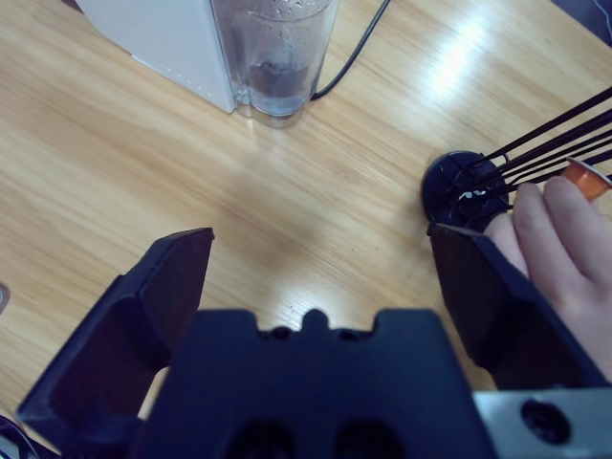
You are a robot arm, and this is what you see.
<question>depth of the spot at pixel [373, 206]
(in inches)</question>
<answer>The camera is 13.0 inches from the spot at pixel [373, 206].</answer>
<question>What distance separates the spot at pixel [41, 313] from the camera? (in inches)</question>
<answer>About 10.6 inches from the camera.</answer>
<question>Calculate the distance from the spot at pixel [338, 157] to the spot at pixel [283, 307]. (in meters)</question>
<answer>Somewhere around 0.181 meters.</answer>
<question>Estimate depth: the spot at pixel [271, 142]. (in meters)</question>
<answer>The depth is 0.320 meters.</answer>
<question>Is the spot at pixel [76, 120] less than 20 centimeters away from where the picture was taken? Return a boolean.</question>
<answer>false</answer>
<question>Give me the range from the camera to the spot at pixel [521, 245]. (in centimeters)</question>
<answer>19.0 centimeters.</answer>
